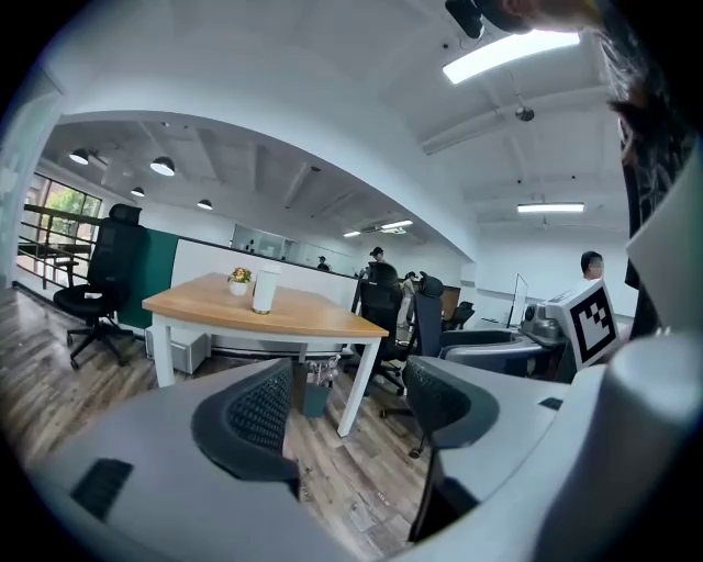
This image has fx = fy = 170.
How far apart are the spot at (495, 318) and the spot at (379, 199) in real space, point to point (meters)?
The spot at (379, 199) lies at a distance from the spot at (495, 318) of about 3.94 metres.
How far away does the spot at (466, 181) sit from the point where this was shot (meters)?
Judging by eye, the spot at (466, 181) is 2.82 metres from the camera.
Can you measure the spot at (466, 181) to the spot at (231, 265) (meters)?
The vector from the spot at (466, 181) to the spot at (231, 265) has a length of 4.31 metres.
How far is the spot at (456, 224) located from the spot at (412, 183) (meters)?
The straight-line distance between the spot at (456, 224) and the spot at (412, 183) is 1.58 metres.
